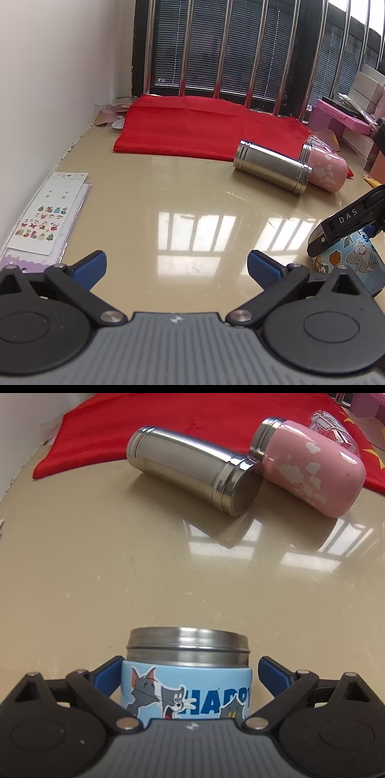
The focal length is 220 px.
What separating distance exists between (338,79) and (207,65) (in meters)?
0.61

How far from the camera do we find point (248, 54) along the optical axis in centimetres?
74.7

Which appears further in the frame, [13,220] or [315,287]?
[13,220]

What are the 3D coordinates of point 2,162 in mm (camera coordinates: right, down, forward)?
(-259, -43, 219)

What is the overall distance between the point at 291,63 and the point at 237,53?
0.27 meters

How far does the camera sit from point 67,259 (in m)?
0.24

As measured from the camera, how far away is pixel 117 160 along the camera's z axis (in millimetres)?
436

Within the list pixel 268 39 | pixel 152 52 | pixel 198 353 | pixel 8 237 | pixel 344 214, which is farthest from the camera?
pixel 268 39

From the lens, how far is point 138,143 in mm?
477

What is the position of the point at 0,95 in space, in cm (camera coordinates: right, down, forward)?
(-24.9, -13.1, 18.7)

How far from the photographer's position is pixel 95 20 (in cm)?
43.6

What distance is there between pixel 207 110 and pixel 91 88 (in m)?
0.34

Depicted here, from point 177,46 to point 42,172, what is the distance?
703mm

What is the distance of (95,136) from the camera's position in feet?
1.71

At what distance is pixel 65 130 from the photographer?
423 millimetres

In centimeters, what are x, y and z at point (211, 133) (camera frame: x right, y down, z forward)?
(4.8, -14.8, 54.7)

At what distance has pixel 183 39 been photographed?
655 millimetres

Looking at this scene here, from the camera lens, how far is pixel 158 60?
0.77m

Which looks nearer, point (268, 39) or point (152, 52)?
point (152, 52)

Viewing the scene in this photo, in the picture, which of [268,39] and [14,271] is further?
[268,39]

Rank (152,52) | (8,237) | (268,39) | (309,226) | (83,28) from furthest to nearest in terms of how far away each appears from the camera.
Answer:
(268,39)
(152,52)
(83,28)
(309,226)
(8,237)

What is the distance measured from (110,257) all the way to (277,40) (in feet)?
3.31

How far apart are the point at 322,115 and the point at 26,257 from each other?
3.325 ft
